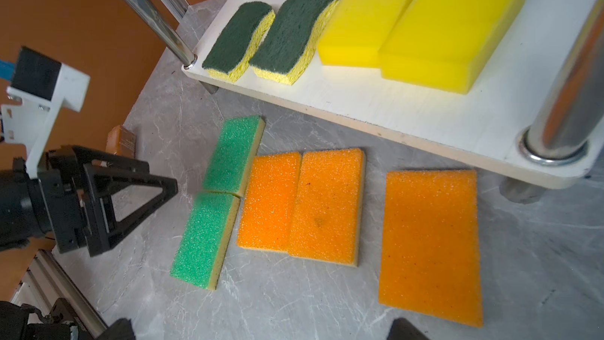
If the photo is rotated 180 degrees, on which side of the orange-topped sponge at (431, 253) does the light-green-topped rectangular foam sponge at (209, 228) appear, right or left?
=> right
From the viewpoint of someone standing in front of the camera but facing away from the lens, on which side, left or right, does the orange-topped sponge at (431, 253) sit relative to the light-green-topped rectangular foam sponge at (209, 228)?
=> right
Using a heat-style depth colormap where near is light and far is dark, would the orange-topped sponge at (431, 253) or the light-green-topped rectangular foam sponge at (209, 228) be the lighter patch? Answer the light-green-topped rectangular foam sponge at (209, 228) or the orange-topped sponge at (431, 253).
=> the orange-topped sponge
